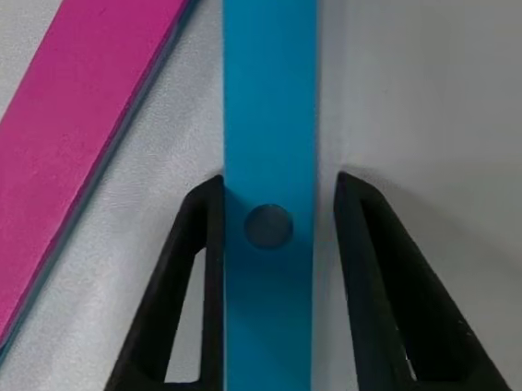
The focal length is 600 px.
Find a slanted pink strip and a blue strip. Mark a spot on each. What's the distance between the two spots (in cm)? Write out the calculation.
Slanted pink strip: at (44, 173), depth ≈ 11.7 cm
Blue strip: at (270, 90), depth ≈ 11.7 cm
Gap across the image ≈ 4.7 cm
Depth gap = 11.7 - 11.7 = 0.0 cm
Straight-line distance = √(gap across the image² + depth gap²) = √(4.7² + 0.0²) = 4.7 cm
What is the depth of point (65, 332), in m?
0.131
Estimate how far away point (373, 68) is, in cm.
12.1
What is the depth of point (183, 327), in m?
0.130
